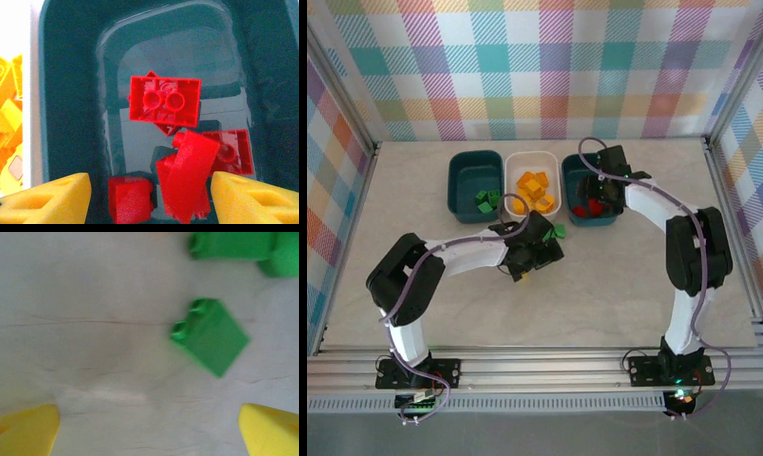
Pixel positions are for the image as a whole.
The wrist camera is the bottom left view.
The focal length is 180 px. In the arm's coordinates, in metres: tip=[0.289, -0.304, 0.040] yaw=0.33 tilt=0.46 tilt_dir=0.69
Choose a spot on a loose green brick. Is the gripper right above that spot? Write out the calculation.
Loose green brick: at (209, 337)
Spot straight below the gripper: (134, 395)
Gap right in the image ≈ 0.035 m
Gap up in the image ≈ 0.037 m
Image right, in the arm's axes = (cos(yaw), sin(yaw)) = (cos(0.33), sin(0.33)) = (0.946, 0.324)
Image up, in the arm's axes = (-sin(yaw), cos(yaw)) = (-0.324, 0.946)
Move = gap right * image right + gap up * image up = 0.035 * (0.946, 0.324) + 0.037 * (-0.324, 0.946) = (0.021, 0.046) m
Target = tip + move = (0.289, -0.304) + (0.021, 0.046) = (0.310, -0.258) m
Length of the move = sqrt(0.021^2 + 0.046^2) = 0.051 m
Lined up (within 0.02 m)? 0.051 >= 0.02, so no
